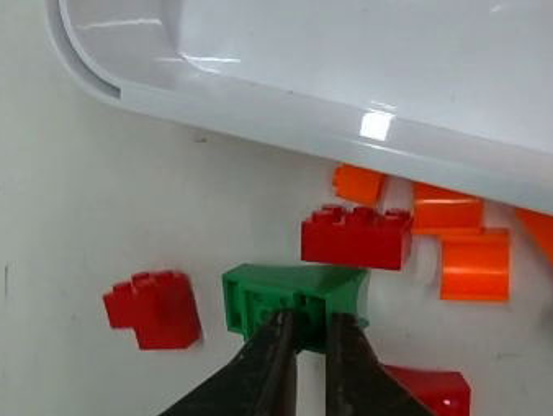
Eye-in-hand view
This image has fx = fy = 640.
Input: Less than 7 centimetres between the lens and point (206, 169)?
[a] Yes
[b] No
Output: [b] No
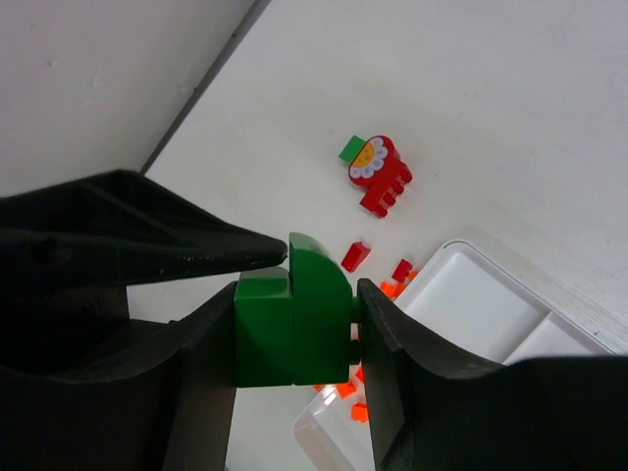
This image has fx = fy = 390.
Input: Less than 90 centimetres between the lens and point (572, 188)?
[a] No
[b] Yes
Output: [b] Yes
